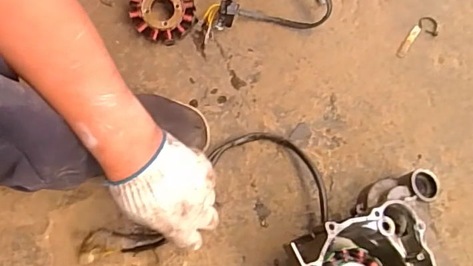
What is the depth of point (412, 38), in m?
0.59
